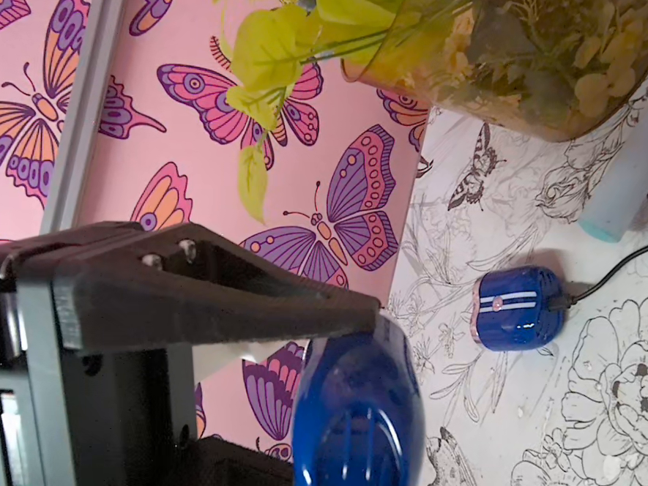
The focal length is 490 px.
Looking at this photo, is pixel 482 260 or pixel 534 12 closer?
pixel 534 12

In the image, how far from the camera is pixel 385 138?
695mm

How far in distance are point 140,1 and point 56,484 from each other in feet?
1.995

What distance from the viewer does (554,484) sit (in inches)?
11.69

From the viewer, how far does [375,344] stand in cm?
12.9

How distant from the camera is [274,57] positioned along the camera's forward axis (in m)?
0.270

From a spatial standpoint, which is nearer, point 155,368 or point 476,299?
point 155,368

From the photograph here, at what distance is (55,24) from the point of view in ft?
1.968

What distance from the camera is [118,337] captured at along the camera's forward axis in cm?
12.2

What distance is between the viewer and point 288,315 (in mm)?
130

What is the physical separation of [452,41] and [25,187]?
524 millimetres

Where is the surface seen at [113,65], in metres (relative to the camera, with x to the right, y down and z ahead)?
(-0.247, -0.194, 0.607)

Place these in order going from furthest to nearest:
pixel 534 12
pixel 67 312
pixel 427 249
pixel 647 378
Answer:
pixel 427 249
pixel 534 12
pixel 647 378
pixel 67 312

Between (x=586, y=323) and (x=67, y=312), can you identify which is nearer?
(x=67, y=312)

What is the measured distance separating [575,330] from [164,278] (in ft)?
0.907

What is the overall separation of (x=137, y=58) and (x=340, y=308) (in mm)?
582

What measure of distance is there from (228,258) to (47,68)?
21.89 inches

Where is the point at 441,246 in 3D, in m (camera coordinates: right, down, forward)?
(0.123, 0.004, 0.505)

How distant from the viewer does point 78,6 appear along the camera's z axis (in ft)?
1.984

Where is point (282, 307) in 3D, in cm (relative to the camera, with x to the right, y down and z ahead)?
(-1.1, 1.6, 13.1)

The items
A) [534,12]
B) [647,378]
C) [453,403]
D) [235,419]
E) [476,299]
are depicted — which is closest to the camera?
[647,378]

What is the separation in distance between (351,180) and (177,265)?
55.1 centimetres

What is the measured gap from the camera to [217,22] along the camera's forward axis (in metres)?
0.641
